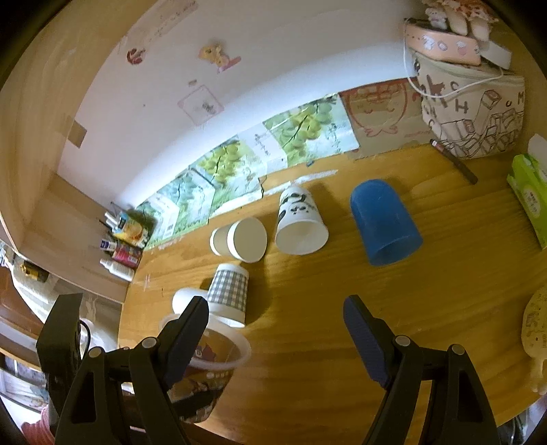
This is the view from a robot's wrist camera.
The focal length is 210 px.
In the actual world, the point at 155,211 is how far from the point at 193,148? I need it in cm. I'd say 31.0cm.
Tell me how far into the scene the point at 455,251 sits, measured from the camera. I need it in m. I'd say 0.199m.
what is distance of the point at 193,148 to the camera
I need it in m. Close to 0.407m.
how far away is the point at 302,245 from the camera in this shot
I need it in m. That's 0.303m.
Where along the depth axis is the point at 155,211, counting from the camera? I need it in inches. Maybe 23.8in.
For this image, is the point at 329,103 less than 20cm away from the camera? No.
